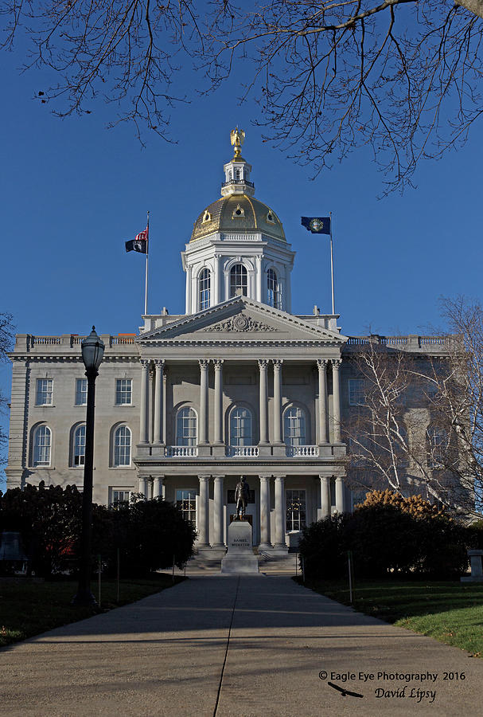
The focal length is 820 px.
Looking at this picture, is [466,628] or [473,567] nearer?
[466,628]

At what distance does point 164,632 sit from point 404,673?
4.39m

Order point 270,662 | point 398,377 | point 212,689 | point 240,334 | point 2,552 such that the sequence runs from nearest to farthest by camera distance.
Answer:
1. point 212,689
2. point 270,662
3. point 2,552
4. point 398,377
5. point 240,334

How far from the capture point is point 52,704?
6.32 m

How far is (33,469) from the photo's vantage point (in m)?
59.2

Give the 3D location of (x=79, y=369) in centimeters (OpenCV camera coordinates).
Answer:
(-1191, 79, 6025)

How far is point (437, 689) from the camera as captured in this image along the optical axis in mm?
6918

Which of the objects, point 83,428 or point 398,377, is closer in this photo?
point 398,377

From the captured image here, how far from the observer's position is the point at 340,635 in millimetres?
10930

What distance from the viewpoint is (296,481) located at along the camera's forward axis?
56.5 m

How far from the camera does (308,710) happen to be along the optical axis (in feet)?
20.1

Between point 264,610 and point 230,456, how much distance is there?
4032 cm

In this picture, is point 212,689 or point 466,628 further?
point 466,628

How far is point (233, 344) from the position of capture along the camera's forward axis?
55812mm

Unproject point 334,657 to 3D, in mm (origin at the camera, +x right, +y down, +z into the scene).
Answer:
(981, 3149, 8656)

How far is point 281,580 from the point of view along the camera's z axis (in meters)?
31.3

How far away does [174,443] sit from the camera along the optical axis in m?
58.0

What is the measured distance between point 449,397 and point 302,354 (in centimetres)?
2084

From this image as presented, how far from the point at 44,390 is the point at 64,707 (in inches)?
2199

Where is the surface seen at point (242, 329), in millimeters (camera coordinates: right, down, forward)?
(54, -1983, 56094)

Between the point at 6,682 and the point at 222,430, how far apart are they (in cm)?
4820

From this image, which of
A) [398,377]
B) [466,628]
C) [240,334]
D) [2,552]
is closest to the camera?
[466,628]

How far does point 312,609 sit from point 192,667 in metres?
7.90
